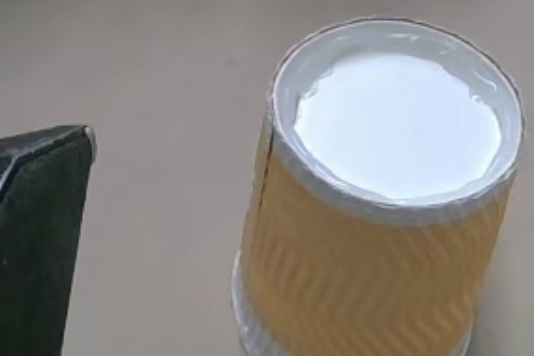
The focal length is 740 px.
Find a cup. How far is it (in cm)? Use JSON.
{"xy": [392, 212], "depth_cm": 14.9}
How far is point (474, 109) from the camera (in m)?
0.166
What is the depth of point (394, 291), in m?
0.164
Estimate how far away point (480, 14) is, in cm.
29.6
